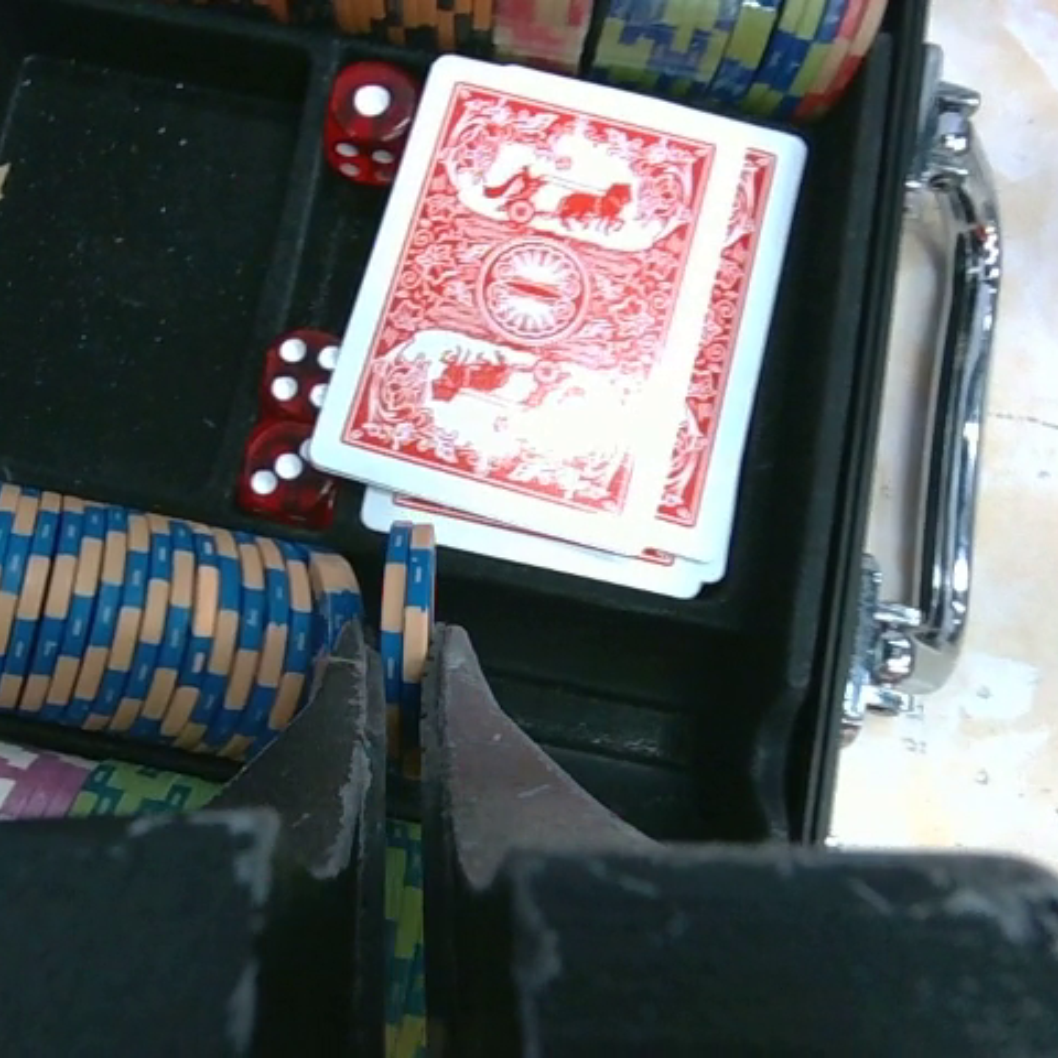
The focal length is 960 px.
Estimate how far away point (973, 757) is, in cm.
19.6
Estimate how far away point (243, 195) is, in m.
0.204
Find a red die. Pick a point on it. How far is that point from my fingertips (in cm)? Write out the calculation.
Where the fingertips would meet: at (410, 653), depth ~ 14.9 cm
Red die: at (371, 98), depth ~ 18.7 cm
Ahead = object depth - fingertip depth = 18.7 - 14.9 = 3.8 cm
Right of the fingertips ~ -0.8 cm
Down from the fingertips ~ -10.4 cm
Distance = sqrt(ahead**2 + right**2 + down**2) = sqrt(3.8**2 + (-0.8)**2 + (-10.4)**2) = 11.1 cm
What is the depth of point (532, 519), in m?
0.171
